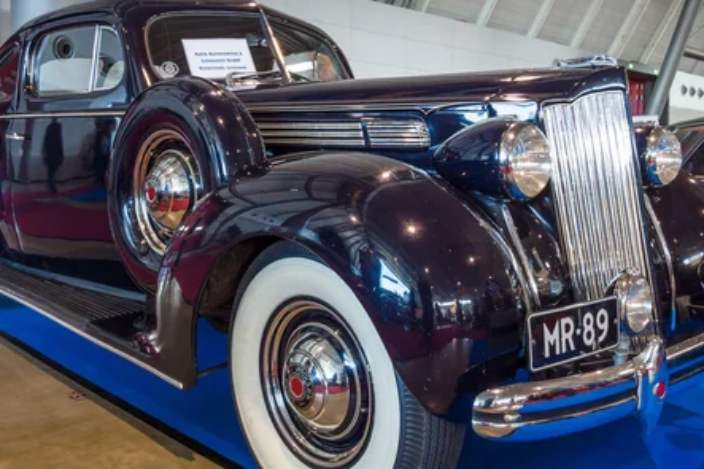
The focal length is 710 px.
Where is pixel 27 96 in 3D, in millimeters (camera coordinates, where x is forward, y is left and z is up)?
(3587, 1648, 702)

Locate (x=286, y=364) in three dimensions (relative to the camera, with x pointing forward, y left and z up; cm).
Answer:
(201, 19, -37)

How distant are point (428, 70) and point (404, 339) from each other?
46.0ft

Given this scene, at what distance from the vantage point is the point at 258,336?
6.79ft

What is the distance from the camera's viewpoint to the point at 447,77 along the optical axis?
241 cm

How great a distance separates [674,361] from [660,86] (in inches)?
515

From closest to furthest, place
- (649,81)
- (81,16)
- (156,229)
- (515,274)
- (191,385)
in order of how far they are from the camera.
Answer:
(515,274), (191,385), (156,229), (81,16), (649,81)

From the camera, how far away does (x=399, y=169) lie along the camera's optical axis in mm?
1974

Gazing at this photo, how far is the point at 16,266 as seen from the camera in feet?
12.2

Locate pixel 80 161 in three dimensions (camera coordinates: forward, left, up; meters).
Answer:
(3.15, 1.22, 0.33)

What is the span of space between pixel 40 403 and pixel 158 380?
492 millimetres

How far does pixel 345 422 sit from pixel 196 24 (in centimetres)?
211

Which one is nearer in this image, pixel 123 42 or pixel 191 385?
pixel 191 385

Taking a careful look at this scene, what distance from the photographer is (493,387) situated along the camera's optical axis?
1.68 m

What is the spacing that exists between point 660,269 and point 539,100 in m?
0.75

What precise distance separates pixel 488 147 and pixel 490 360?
0.59m

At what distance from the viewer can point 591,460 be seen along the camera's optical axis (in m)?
2.37

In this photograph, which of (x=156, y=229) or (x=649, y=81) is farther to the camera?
(x=649, y=81)

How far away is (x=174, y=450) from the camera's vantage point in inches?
92.2

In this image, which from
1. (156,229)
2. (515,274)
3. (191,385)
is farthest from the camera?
(156,229)

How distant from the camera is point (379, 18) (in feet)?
46.0

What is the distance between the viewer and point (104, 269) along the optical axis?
10.4 feet

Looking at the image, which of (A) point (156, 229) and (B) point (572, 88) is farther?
(A) point (156, 229)
